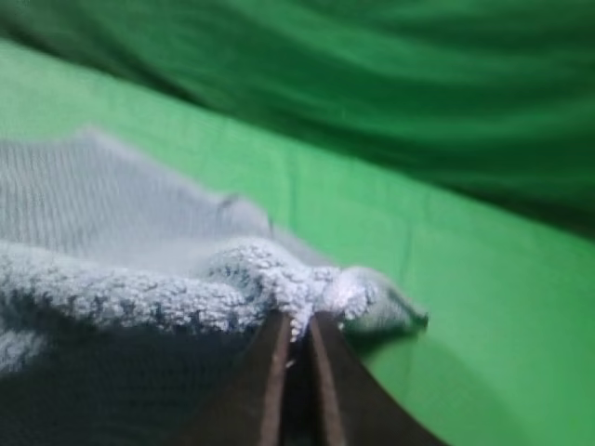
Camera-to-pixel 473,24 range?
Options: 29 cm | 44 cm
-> 44 cm
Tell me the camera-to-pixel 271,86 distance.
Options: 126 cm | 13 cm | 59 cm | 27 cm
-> 59 cm
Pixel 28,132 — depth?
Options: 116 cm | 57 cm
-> 57 cm
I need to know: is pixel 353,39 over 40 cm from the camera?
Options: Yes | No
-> Yes
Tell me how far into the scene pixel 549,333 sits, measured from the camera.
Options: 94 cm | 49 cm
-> 49 cm
